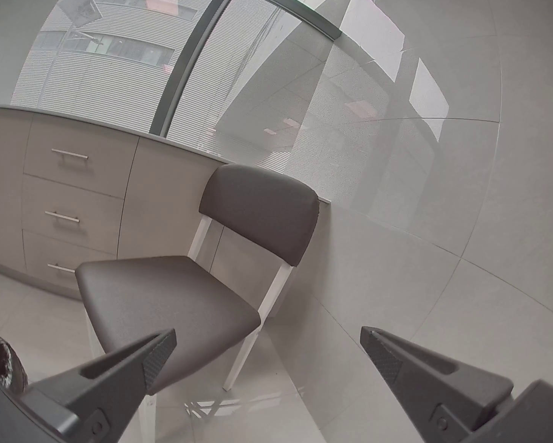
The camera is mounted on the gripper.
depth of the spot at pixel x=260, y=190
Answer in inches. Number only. 20.9
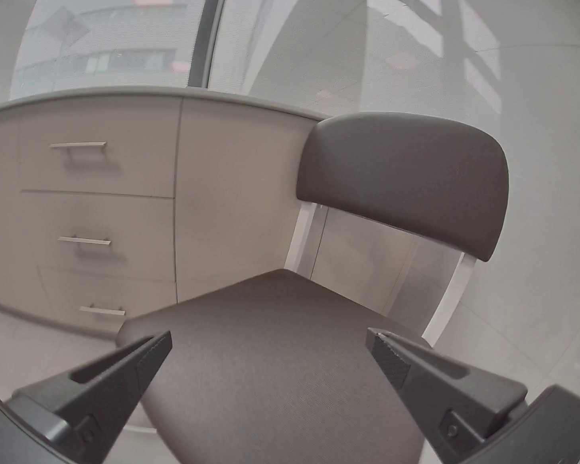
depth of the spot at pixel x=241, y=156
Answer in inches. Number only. 16.7
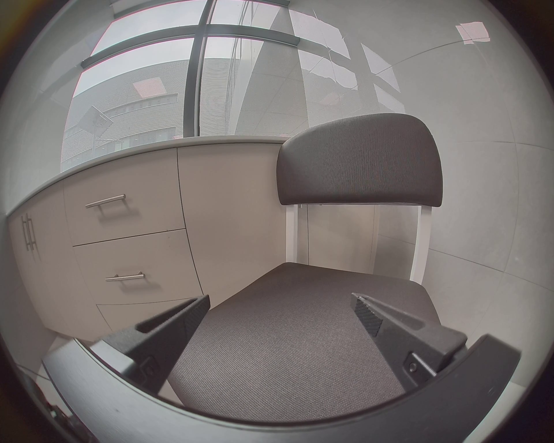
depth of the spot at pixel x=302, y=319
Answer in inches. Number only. 7.7
